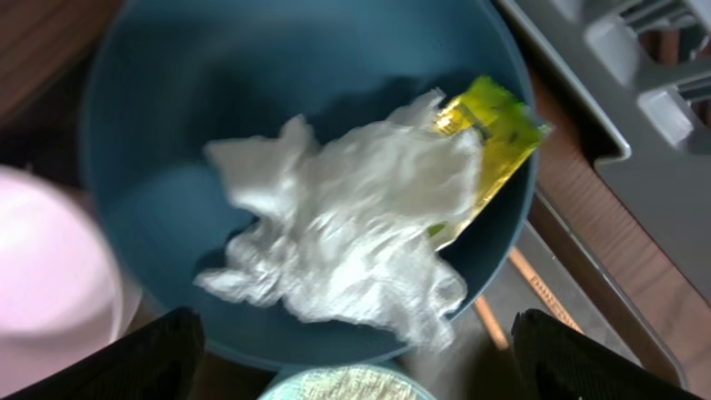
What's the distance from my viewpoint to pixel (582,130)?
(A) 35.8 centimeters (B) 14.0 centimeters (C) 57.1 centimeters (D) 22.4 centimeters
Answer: (D) 22.4 centimeters
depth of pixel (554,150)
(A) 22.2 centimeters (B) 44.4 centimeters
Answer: (A) 22.2 centimeters
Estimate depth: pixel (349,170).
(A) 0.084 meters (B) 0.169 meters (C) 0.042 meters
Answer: (B) 0.169 meters
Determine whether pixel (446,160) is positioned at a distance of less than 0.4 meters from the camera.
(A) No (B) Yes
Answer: (B) Yes
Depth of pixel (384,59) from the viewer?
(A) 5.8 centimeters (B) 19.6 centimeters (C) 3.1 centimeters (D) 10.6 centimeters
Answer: (B) 19.6 centimeters
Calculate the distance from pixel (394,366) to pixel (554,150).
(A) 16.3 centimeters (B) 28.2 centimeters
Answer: (A) 16.3 centimeters
